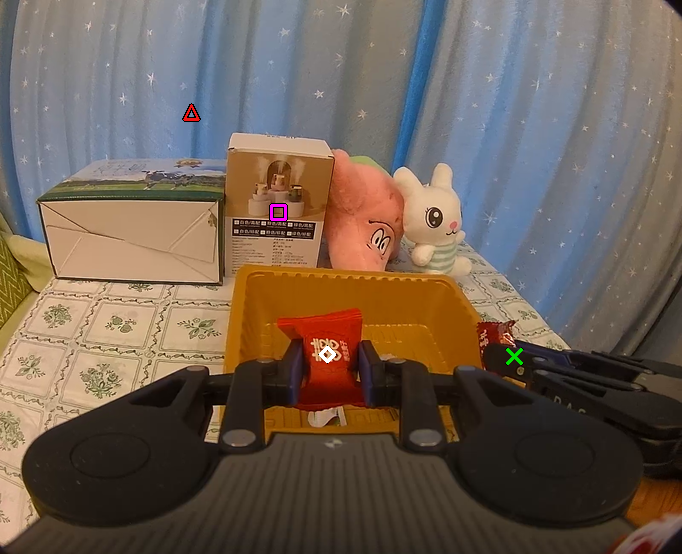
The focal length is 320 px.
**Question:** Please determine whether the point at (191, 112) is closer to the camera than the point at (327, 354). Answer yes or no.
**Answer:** No

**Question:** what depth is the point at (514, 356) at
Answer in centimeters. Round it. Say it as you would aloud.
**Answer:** Seventeen centimetres

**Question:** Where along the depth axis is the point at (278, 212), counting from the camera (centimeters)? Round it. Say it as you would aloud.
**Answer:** Forty centimetres

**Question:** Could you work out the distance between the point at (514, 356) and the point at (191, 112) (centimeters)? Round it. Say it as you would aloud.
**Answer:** Seventy-five centimetres

